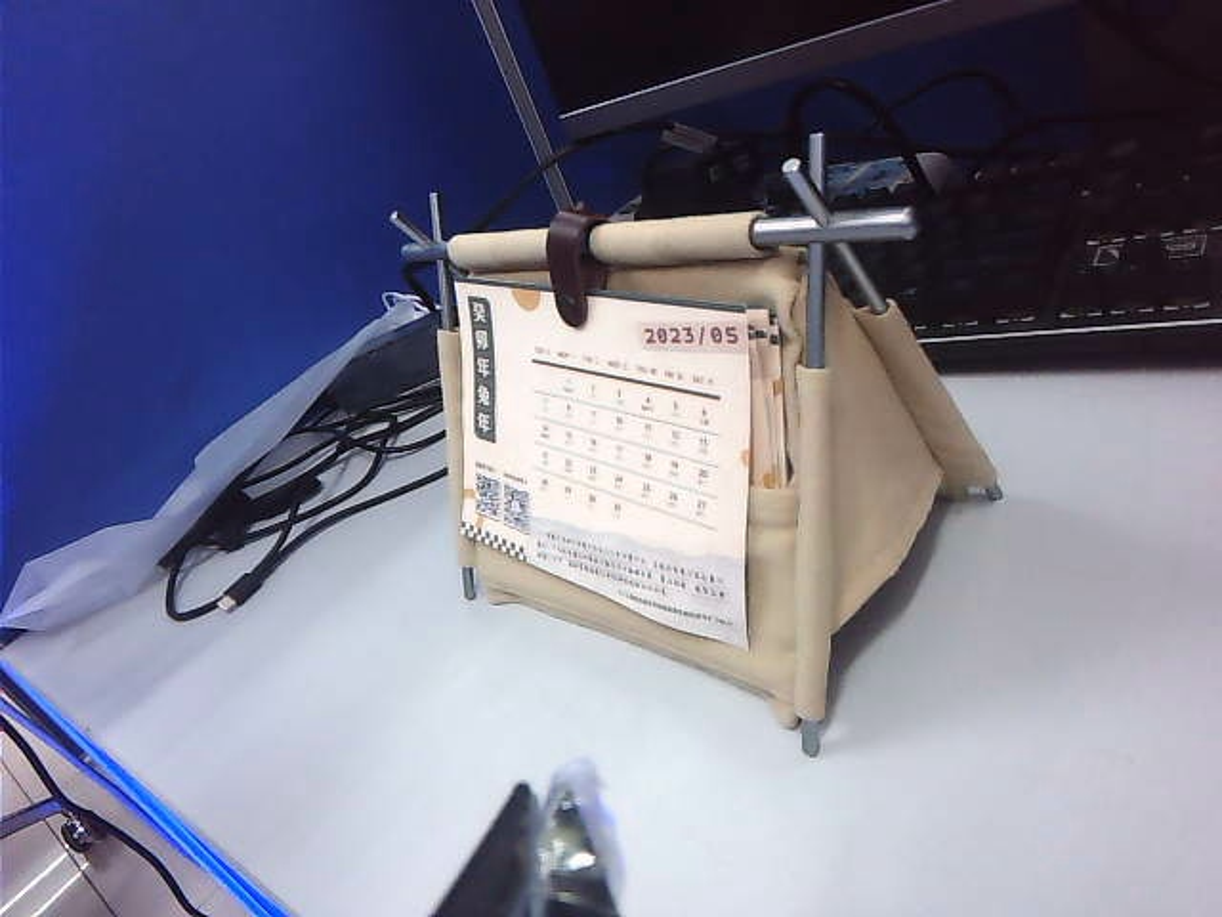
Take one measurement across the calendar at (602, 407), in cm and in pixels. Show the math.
Physical span ≈ 11.2 cm
Edge pixels: (597, 593), (606, 295)
Span in the image = √((606 - 597)² + (593 - 295)²) = 298 px
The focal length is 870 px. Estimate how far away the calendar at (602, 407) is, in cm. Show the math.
Depth = focal length × physical span / span in the image = 870 × 11.2 / 298 = 32.7 cm
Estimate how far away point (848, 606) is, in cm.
27.1
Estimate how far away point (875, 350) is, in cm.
27.2
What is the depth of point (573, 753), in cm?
30.7
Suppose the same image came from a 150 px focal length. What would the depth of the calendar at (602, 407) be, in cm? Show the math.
Depth = focal length × physical span / span in the image = 150 × 11.2 / 298 = 5.6 cm
